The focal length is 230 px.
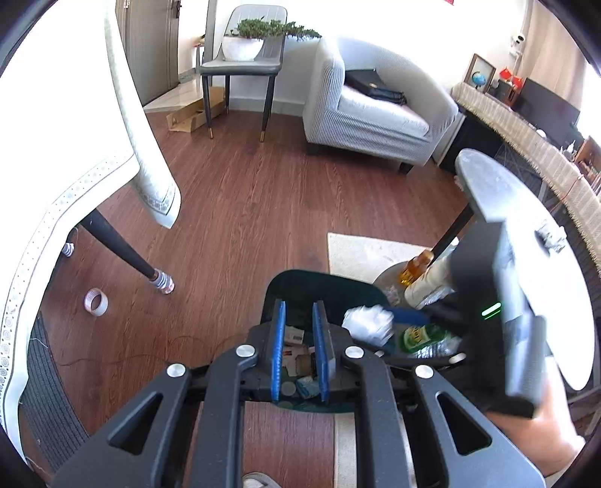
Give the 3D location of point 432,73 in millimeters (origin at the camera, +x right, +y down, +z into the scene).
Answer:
(943, -1234, 1055)

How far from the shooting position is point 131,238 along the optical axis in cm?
67.9

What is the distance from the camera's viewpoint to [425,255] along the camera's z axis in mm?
502

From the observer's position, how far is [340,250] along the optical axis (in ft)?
2.593

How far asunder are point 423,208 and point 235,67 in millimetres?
1162

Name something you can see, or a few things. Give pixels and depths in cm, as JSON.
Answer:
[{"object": "bin", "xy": [323, 281], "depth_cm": 39.8}]

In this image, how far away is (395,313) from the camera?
0.204m

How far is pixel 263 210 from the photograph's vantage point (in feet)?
2.777

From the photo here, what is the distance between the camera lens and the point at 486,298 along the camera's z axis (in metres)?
0.072

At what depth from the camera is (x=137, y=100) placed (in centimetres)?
20.9

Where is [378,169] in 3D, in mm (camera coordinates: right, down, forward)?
(446, -441, 1176)

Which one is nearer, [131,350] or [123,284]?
[131,350]

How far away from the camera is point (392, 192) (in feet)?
3.495

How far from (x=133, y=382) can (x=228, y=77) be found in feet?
5.281

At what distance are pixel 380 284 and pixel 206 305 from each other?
478 mm

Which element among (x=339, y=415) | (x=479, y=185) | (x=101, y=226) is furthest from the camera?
(x=339, y=415)

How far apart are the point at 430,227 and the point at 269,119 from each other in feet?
3.883

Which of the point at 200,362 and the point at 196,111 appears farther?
the point at 196,111
